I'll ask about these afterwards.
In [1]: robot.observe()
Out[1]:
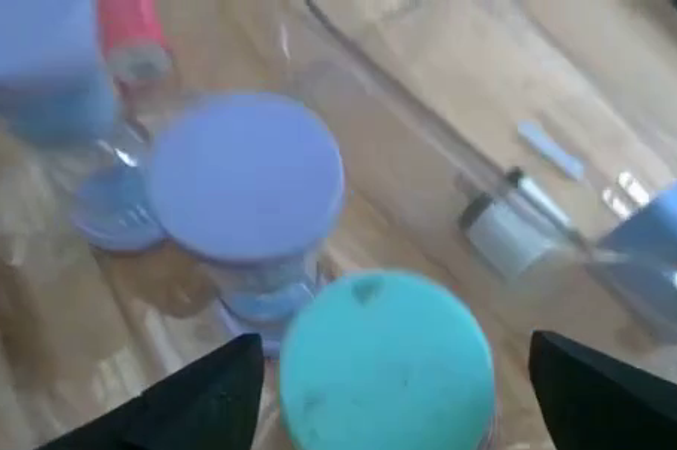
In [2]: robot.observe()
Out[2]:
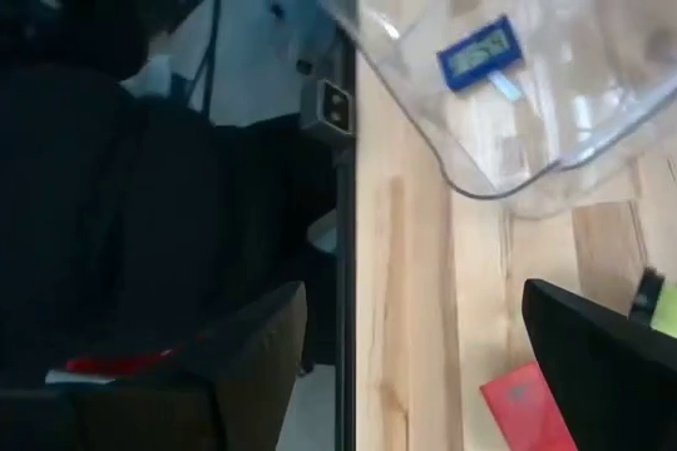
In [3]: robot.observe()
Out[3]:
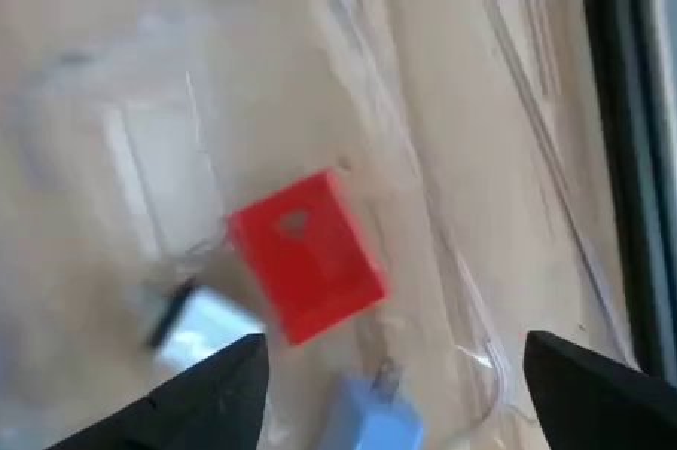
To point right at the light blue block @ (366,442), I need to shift 0.9 cm left and 6.4 cm down.
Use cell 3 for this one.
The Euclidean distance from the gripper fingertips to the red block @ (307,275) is 8.2 cm.
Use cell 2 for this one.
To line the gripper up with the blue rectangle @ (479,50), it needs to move 6.5 cm right.
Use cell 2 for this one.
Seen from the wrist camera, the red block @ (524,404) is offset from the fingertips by 7.4 cm right.
